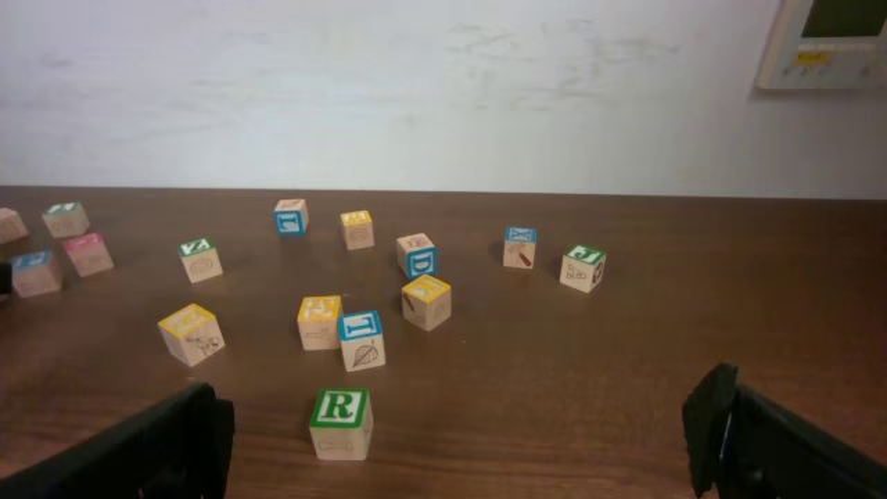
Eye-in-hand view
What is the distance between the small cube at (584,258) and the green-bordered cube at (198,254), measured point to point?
The distance is about 36.7 cm.
